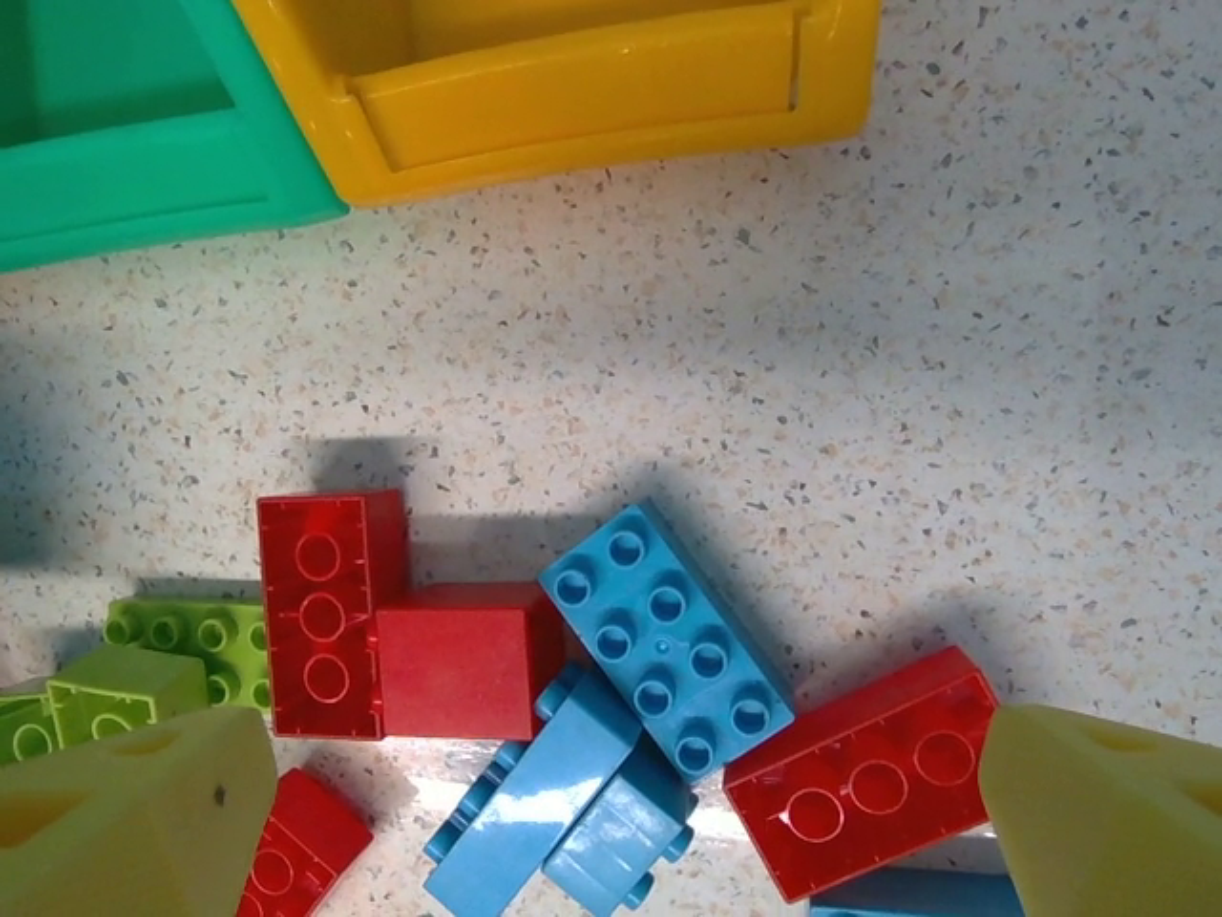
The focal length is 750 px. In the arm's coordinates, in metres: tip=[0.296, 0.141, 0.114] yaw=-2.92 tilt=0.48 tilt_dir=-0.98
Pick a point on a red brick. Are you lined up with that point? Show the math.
Red brick: pixel (863, 767)
Spot straight below the gripper: (690, 608)
Error right in the image ≈ 0.039 m
Error up in the image ≈ -0.034 m
Image right, in the arm's axes = (cos(yaw), sin(yaw)) = (cos(-2.92), sin(-2.92)) = (-0.976, -0.220)
Image up, in the arm's axes = (-sin(yaw), cos(yaw)) = (0.220, -0.976)
Move = error right * image right + error up * image up = 0.039 * (-0.976, -0.220) + (-0.034) * (0.220, -0.976) = (-0.046, 0.025) m
Target = tip + move = (0.296, 0.141) + (-0.046, 0.025) = (0.250, 0.166) m
Distance to move = sqrt((-0.046)^2 + 0.025^2) = 0.052 m
Lined up (within 0.02 m)? 0.052 >= 0.02, so no
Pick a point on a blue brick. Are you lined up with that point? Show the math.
Blue brick: pixel (663, 640)
Spot straight below the gripper: (690, 608)
Error right in the image ≈ -0.006 m
Error up in the image ≈ -0.008 m
Image right, in the arm's axes = (cos(yaw), sin(yaw)) = (cos(-2.92), sin(-2.92)) = (-0.976, -0.220)
Image up, in the arm's axes = (-sin(yaw), cos(yaw)) = (0.220, -0.976)
Move = error right * image right + error up * image up = -0.006 * (-0.976, -0.220) + (-0.008) * (0.220, -0.976) = (0.004, 0.009) m
Target = tip + move = (0.296, 0.141) + (0.004, 0.009) = (0.300, 0.150) m
Distance to move = sqrt(0.004^2 + 0.009^2) = 0.010 m
Lined up (within 0.02 m)? 0.010 < 0.02, so yes
